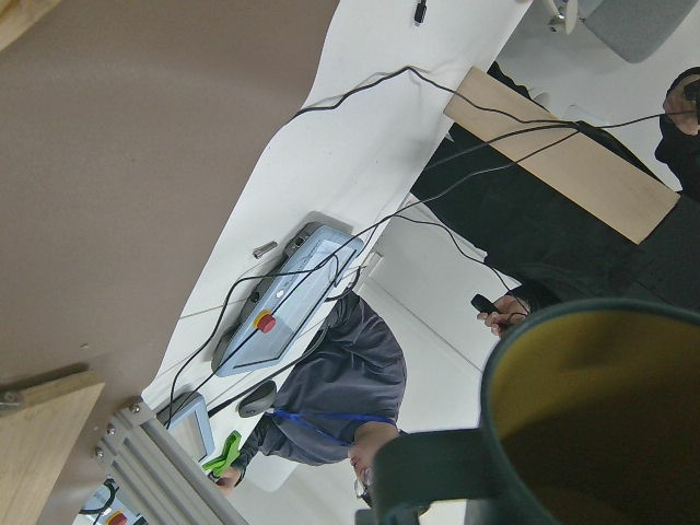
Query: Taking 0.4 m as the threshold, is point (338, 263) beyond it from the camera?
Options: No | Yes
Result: Yes
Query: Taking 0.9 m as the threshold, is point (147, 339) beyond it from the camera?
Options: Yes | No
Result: No
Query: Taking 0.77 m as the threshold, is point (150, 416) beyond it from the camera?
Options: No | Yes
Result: No
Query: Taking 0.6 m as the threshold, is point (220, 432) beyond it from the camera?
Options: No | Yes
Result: Yes
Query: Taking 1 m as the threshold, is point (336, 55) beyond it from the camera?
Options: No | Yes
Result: No
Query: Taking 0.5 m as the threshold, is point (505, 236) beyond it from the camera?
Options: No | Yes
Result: Yes
